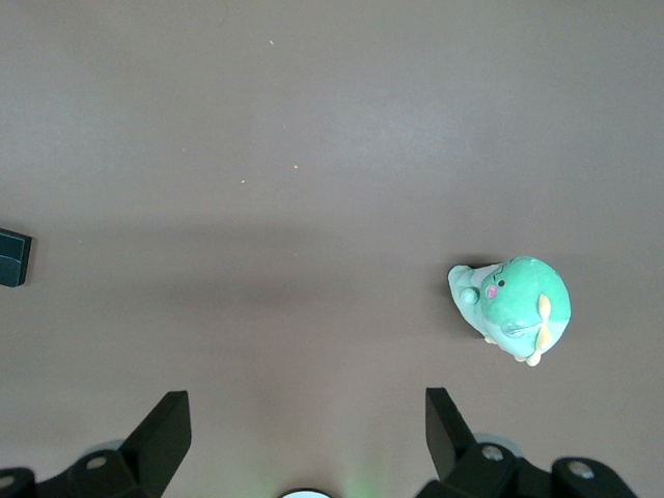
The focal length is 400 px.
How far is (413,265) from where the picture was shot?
634mm

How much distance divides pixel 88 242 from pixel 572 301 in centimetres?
77.7

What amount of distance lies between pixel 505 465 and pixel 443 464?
3.5 cm

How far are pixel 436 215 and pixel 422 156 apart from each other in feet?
0.302

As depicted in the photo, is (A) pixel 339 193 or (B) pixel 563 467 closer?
(B) pixel 563 467

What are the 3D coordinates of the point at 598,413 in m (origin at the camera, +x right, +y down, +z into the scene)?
(0.455, 0.281, 0.686)

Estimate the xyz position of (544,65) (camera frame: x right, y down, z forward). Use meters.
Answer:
(0.303, -0.267, 0.575)

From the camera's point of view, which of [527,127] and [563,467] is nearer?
[563,467]

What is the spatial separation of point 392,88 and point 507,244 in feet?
0.973

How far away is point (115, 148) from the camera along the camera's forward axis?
0.598m

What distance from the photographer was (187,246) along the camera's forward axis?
0.628 metres

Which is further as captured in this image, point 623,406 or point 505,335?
point 623,406

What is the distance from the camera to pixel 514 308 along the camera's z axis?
1.544 feet

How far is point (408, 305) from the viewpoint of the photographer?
2.121 ft

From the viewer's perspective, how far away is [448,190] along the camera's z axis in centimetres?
61.0

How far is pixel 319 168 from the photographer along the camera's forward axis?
604 millimetres

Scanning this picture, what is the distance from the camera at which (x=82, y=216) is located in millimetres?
618

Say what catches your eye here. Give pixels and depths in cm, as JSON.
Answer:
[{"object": "phone", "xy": [12, 257], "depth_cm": 61.4}, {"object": "plush", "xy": [514, 308], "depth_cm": 47.1}]
